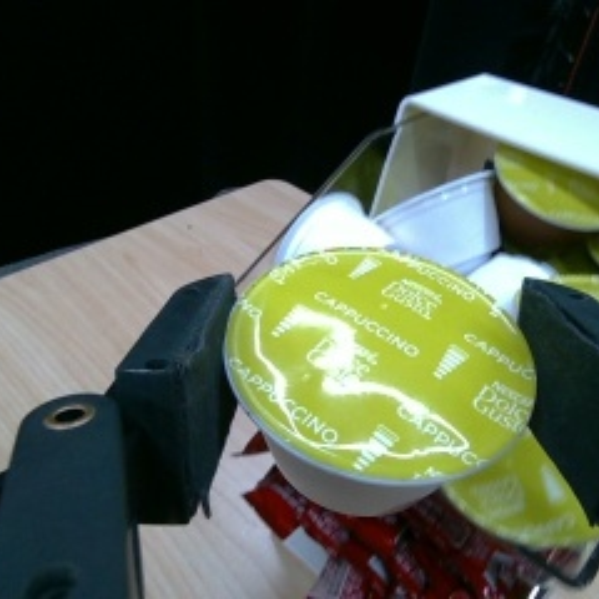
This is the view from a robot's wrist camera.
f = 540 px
the yellow-green patterned foil lid at <380, 365> span across ... 5.0 cm
range to the yellow-green patterned foil lid at <380, 365> ... 8.4 cm
